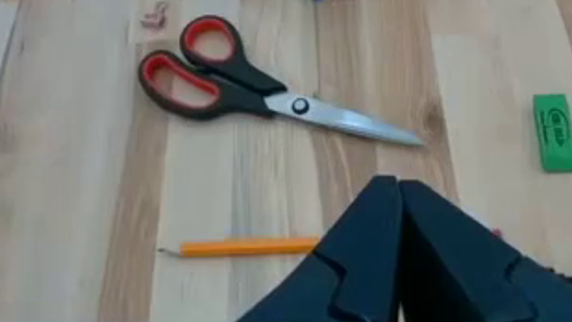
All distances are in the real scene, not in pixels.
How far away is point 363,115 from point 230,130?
0.280 ft

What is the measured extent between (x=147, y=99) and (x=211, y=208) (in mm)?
96

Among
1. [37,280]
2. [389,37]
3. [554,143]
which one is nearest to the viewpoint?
[554,143]

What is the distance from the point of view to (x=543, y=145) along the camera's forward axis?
0.335 meters

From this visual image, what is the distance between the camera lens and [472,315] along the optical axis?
0.065 metres

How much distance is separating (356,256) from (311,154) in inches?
11.54

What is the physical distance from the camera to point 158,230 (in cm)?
36.5

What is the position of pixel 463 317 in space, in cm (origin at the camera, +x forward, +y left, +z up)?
(6.8, -2.0, -1.8)

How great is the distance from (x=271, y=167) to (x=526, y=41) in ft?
0.604

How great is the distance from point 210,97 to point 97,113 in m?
0.077

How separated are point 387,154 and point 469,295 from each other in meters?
0.295

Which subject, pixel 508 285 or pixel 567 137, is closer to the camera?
pixel 508 285

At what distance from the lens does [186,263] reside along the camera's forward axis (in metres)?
0.352

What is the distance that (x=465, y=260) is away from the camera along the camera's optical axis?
7.3cm

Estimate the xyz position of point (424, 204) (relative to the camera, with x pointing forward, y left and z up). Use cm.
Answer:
(9.2, -2.2, -0.7)

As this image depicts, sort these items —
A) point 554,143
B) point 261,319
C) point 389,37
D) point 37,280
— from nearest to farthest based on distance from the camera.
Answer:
point 261,319 < point 554,143 < point 37,280 < point 389,37

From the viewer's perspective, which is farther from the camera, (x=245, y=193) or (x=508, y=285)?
(x=245, y=193)

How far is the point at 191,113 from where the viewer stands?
1.289 ft

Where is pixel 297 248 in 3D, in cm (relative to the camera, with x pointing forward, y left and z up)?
(34.2, -0.7, -4.9)

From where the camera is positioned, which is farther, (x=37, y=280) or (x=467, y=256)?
(x=37, y=280)

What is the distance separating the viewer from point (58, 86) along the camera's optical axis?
42.8 cm

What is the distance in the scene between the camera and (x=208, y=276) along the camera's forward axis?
1.136ft

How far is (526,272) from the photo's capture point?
6.8 centimetres
